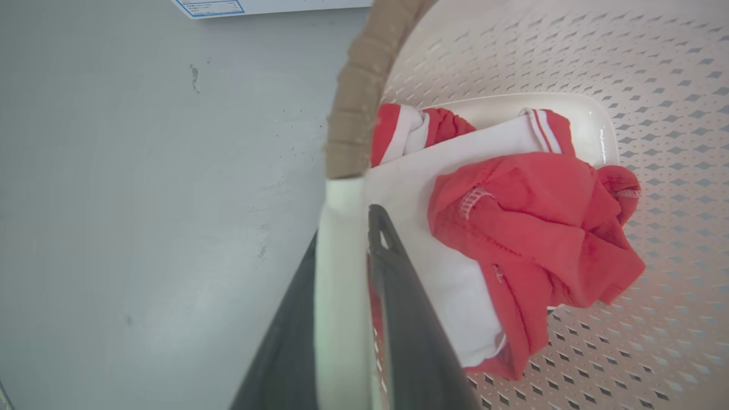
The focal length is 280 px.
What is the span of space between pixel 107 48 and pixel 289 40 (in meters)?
0.273

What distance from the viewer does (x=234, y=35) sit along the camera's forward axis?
0.411m

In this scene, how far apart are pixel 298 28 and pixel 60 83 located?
369 mm

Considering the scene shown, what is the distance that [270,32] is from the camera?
1.357 ft

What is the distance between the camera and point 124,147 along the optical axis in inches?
15.99

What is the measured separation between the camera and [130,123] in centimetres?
40.6

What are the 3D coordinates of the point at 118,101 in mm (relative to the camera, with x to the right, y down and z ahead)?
(-367, -143, 404)

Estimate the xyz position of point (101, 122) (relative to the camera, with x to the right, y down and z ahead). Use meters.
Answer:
(-0.394, -0.113, 0.404)

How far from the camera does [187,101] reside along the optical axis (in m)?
0.406

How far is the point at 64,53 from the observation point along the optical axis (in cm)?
39.0

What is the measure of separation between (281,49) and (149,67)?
20.0cm

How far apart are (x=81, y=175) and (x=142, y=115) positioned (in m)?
0.128

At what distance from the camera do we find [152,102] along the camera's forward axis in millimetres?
408

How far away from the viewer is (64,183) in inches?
15.70

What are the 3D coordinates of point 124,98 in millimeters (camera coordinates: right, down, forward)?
(-358, -148, 405)

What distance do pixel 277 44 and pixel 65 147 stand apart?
35.8 cm

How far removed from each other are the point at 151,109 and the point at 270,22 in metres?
0.221

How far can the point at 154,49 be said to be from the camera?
404mm
